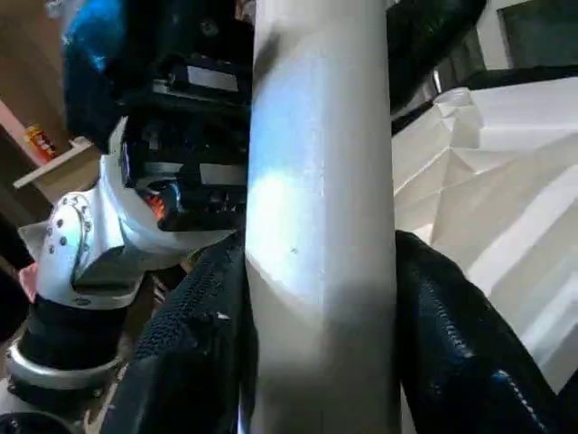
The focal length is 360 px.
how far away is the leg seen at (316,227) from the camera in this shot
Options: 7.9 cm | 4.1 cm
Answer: 7.9 cm
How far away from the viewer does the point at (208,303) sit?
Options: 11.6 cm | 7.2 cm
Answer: 7.2 cm
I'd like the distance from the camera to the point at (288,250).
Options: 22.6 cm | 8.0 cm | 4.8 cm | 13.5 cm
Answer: 8.0 cm
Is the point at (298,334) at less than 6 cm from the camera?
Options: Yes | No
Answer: No
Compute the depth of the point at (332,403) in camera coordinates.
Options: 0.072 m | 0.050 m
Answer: 0.072 m
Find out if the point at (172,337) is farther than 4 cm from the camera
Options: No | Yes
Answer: Yes
